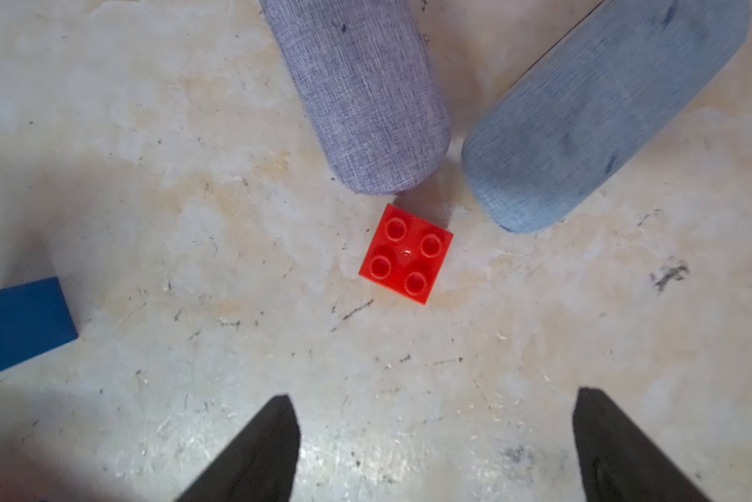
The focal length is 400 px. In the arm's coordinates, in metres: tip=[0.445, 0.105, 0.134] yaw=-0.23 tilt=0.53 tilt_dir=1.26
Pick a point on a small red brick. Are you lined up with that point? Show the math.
Small red brick: at (405, 253)
Going straight down, the gripper lands at: (423, 317)
Offset right in the picture ≈ -0.009 m
Offset up in the picture ≈ 0.034 m
Picture right, in the arm's axes = (cos(yaw), sin(yaw)) = (cos(-0.23), sin(-0.23)) = (0.974, -0.228)
Picture up, in the arm's axes = (-sin(yaw), cos(yaw)) = (0.228, 0.974)
Move = offset right × picture right + offset up × picture up = -0.009 × (0.974, -0.228) + 0.034 × (0.228, 0.974) = (-0.001, 0.035) m
Goal = tip + move = (0.445, 0.105) + (-0.001, 0.035) = (0.444, 0.140) m
Length of the move = √((-0.001)² + 0.035²) = 0.035 m
Lined up (within 0.02 m)? 0.035 ≥ 0.02, so no
